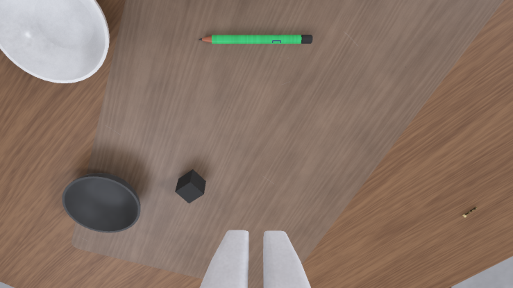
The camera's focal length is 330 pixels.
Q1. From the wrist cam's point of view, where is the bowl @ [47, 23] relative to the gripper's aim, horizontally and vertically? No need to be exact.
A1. left by 21 cm / up by 1 cm

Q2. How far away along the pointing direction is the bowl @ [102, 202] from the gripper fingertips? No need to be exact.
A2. 26 cm

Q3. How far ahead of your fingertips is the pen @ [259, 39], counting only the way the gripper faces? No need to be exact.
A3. 26 cm

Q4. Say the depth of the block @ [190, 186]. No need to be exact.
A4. 41 cm

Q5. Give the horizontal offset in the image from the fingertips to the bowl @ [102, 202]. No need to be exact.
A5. left by 21 cm

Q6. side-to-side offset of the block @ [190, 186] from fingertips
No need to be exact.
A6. left by 8 cm

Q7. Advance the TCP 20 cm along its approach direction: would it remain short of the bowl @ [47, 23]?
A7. yes

